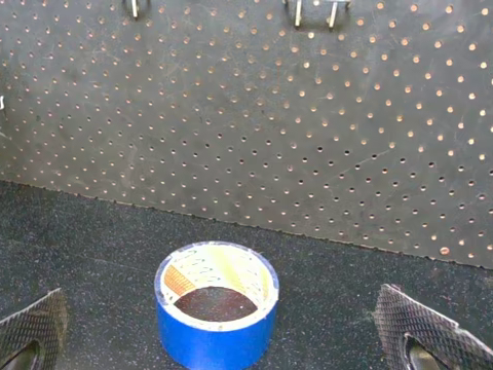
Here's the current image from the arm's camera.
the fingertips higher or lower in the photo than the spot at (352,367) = higher
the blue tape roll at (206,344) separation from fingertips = 14.2 cm
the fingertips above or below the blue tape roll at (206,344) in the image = above
